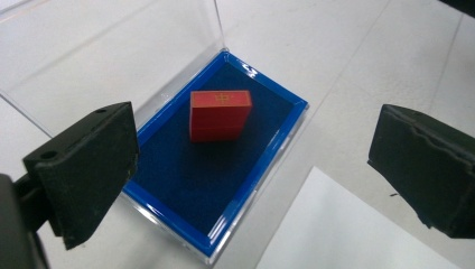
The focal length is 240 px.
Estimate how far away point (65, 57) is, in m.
0.191
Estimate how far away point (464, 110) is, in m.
0.248
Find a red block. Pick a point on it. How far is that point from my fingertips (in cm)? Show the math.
Where the fingertips would meet: at (248, 124), depth ≈ 10.8 cm
Red block: at (221, 116), depth ≈ 13.7 cm
Ahead = object depth - fingertip depth = 13.7 - 10.8 = 2.9 cm
Right of the fingertips ≈ -1.4 cm
Down from the fingertips ≈ -0.6 cm
Distance = √(ahead² + right² + down²) = √(2.9² + (-1.4)² + (-0.6)²) = 3.3 cm
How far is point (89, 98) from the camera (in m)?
0.179
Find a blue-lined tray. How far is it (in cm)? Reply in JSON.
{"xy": [169, 185], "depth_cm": 14.7}
